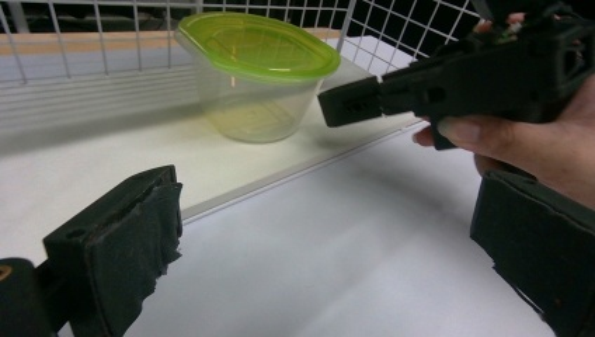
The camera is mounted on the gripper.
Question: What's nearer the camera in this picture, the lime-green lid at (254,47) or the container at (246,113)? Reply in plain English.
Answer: Between the container at (246,113) and the lime-green lid at (254,47), the nearer to the camera turns out to be the container.

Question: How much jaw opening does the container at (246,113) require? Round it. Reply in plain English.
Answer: Side to side, the width of the container at (246,113) is about 10 cm.

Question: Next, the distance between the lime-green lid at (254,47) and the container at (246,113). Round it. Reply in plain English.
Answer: The distance from the lime-green lid at (254,47) to the container at (246,113) is 7 cm.

